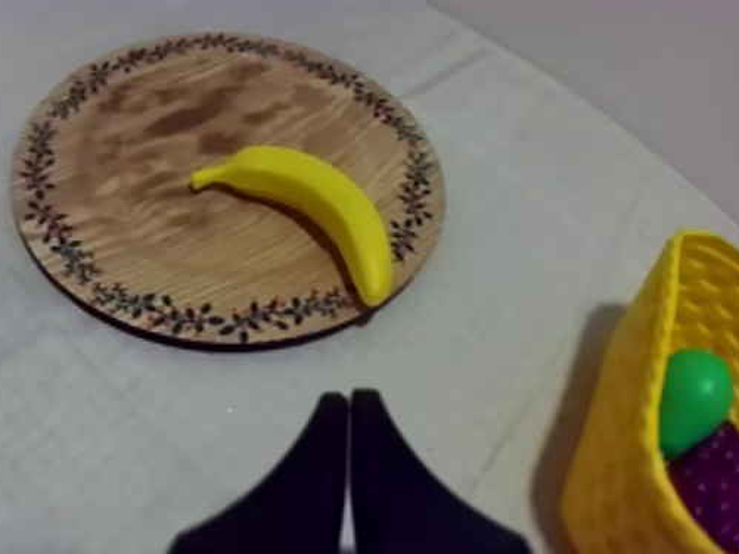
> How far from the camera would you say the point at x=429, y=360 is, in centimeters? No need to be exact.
33 cm.
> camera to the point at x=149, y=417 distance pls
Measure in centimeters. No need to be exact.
26 cm.
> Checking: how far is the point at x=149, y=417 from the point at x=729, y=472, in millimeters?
338 mm.
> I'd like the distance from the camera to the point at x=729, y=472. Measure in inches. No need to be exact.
11 in.
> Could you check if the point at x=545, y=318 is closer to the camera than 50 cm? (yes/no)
Yes.
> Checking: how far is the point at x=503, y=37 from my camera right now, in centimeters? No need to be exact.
58 cm.
